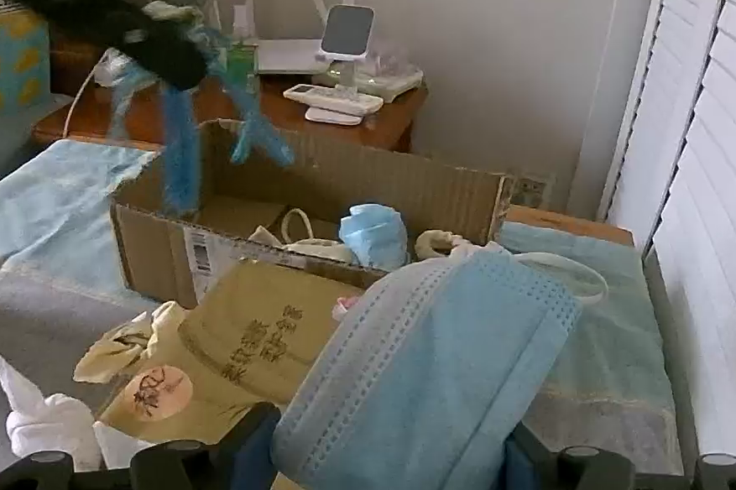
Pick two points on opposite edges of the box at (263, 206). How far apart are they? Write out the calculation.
Actual size ≈ 25.5 cm
Edge pixels: (112, 223), (510, 180)
Apparent size = √((510 - 112)² + (223 - 180)²) = 400 px
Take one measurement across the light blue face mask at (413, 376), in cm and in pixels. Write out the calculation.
Actual size ≈ 4.2 cm
Edge pixels: (331, 340), (516, 423)
Apparent size = √((516 - 331)² + (423 - 340)²) = 203 px
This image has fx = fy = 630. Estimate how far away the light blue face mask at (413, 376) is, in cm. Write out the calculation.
Distance = focal length × actual size / apparent size = 630 × 4.2 / 203 = 13.0 cm
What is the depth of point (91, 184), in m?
0.508
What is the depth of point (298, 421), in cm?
12.3
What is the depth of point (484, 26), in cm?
95.0
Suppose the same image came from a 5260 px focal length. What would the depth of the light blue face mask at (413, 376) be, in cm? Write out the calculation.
Distance = focal length × actual size / apparent size = 5260 × 4.2 / 203 = 108.8 cm
